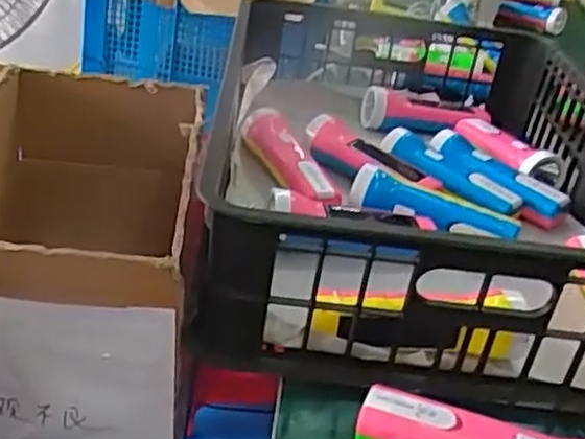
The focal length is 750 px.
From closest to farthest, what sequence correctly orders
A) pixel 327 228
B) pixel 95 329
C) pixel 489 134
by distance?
pixel 327 228 < pixel 95 329 < pixel 489 134

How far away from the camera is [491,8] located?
1556 millimetres

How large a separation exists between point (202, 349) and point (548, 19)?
1.323 metres

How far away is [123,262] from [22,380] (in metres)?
0.135

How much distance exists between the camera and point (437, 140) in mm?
863

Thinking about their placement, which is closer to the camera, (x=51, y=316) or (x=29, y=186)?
(x=51, y=316)

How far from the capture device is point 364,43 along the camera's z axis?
1.034m

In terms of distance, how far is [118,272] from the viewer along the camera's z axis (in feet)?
1.681

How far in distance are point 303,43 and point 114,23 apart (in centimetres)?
59.7

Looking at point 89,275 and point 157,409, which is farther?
point 157,409

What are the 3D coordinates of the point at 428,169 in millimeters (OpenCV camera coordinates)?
(145, -53, 824)

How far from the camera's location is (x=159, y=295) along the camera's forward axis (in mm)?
523

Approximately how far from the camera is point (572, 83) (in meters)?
0.905

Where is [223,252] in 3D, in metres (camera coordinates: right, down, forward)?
(-0.048, 0.023, 0.513)

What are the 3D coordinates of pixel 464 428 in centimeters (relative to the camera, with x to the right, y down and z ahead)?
(10.8, 13.2, 48.3)

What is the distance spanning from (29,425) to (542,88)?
722 mm

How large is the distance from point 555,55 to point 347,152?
305mm

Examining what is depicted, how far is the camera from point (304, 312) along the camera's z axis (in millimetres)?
533

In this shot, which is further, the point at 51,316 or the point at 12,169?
the point at 12,169

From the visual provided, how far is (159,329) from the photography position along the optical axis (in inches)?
21.24

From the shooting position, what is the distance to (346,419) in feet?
1.746

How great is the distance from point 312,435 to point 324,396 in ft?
0.109

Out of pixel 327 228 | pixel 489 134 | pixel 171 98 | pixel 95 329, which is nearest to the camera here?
pixel 327 228
